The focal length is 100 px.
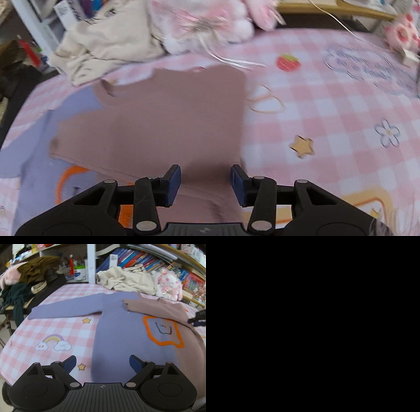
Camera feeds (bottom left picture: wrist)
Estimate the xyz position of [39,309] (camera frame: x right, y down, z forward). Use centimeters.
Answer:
(-25.0, -9.2, 31.2)

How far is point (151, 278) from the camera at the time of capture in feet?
1.35

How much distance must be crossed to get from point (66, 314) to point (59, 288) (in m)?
0.30

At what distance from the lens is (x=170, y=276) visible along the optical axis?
337mm

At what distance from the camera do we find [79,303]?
0.33 metres

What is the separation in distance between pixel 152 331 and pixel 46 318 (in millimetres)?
335

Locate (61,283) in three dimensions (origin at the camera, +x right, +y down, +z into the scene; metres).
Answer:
(-0.255, -0.301, 0.491)

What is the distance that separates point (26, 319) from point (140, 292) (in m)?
0.55

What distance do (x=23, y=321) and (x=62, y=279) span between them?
0.37 metres

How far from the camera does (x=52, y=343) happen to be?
0.707 ft

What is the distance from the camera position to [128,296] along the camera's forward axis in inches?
14.34

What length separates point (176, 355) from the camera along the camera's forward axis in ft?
0.60

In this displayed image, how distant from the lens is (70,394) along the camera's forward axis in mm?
49

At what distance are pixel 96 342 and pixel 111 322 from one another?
0.255 ft

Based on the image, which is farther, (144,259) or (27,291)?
(144,259)

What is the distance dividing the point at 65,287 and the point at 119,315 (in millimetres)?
399

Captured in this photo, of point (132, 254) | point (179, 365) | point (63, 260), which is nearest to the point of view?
point (179, 365)

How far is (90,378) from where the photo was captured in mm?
165

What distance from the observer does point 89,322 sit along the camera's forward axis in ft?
0.88

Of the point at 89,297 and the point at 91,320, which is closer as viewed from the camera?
the point at 91,320

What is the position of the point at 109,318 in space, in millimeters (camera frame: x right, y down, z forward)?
(18, -42, 269)

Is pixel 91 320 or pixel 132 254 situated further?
pixel 132 254

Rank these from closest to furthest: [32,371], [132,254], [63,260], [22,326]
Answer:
[32,371] → [22,326] → [132,254] → [63,260]
